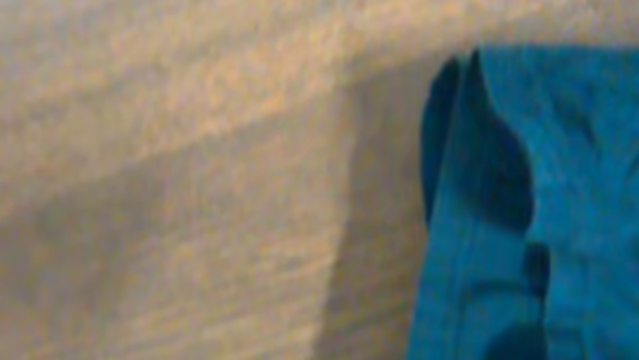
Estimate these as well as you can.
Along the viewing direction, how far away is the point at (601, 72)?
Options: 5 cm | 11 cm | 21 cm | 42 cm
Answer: 21 cm
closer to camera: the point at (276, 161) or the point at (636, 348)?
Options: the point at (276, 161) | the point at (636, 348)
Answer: the point at (636, 348)
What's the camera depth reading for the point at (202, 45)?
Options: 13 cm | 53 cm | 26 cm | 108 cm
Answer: 26 cm
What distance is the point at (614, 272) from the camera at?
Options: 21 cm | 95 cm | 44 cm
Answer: 21 cm
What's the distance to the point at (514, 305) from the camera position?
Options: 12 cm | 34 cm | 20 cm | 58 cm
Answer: 20 cm
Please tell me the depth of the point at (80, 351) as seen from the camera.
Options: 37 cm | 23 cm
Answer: 23 cm
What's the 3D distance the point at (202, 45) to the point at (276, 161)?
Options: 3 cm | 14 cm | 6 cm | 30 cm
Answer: 6 cm
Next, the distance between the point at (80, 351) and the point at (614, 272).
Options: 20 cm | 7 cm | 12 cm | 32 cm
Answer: 20 cm
